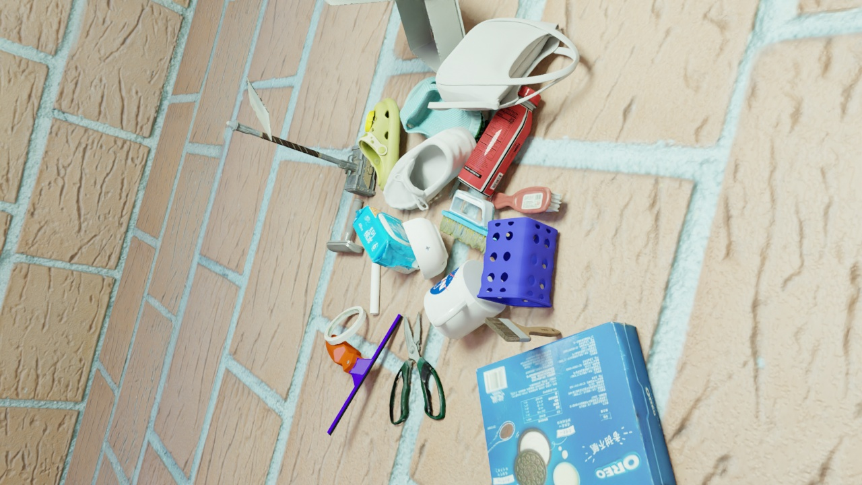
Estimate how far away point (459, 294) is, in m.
0.887
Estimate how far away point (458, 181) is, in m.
1.043
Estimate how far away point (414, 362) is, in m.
1.063
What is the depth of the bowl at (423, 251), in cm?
104.2
